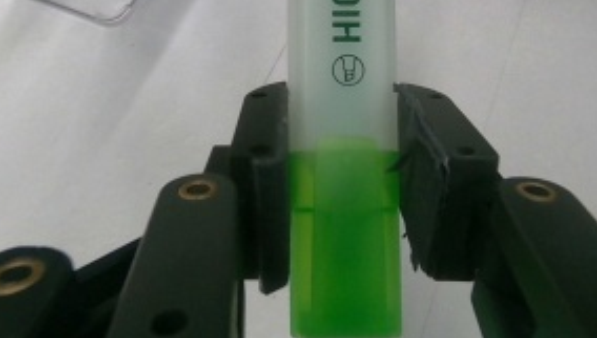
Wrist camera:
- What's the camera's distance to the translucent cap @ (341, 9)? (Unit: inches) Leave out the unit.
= 3.6
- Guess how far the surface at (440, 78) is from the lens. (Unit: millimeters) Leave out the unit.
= 193
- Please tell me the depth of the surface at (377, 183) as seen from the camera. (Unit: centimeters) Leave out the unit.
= 8.8
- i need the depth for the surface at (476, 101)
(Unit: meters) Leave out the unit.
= 0.188
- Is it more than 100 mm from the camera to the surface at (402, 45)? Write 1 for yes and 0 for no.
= 1
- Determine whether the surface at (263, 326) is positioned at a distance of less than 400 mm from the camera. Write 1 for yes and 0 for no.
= 1
